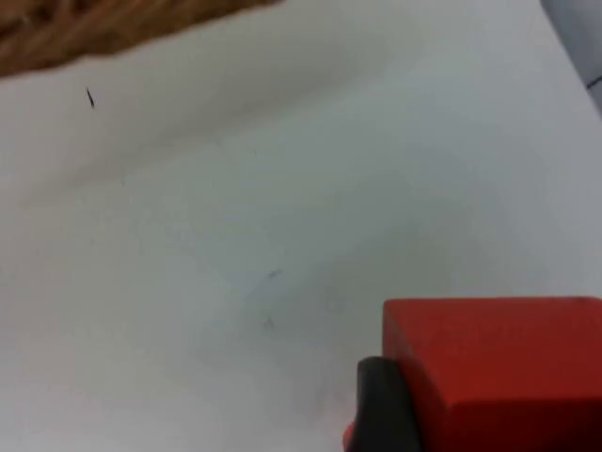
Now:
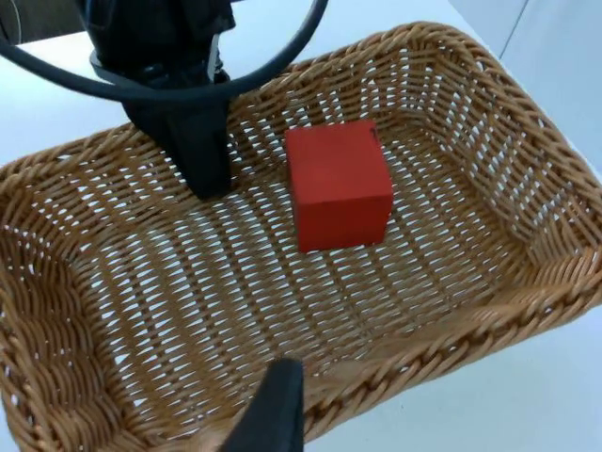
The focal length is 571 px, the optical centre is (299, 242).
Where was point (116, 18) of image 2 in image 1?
out of view
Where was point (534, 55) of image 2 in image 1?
out of view
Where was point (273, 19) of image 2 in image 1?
out of view
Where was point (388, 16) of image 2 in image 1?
out of view
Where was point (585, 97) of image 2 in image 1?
out of view
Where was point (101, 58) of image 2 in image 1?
moved
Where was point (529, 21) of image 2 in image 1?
out of view
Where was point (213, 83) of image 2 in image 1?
moved
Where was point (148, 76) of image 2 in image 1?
out of view
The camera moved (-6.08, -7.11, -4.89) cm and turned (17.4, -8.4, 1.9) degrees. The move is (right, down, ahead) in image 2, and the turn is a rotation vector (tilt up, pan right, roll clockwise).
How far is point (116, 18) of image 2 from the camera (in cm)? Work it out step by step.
Match in image 1: out of view, so can't triangulate
Depth ≈ 25.2 cm
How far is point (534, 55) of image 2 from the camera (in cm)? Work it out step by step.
Match in image 1: out of view, so can't triangulate
Depth ≈ 70.3 cm
